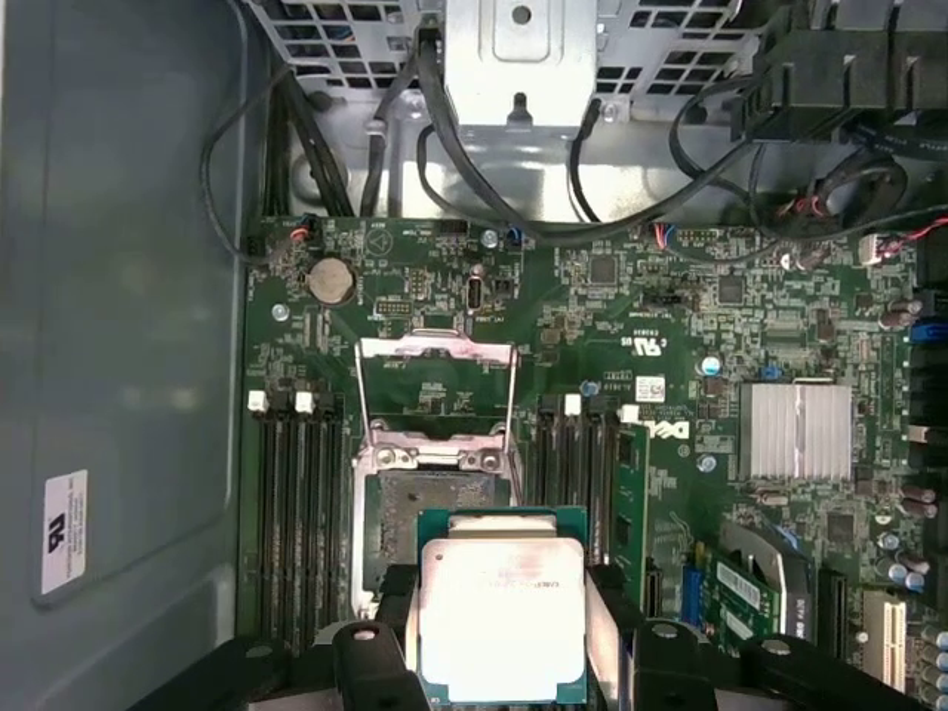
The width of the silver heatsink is 4.7 centimeters.
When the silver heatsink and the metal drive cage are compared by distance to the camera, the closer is the metal drive cage.
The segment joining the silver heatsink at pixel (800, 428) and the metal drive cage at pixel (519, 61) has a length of 19.0 centimeters.
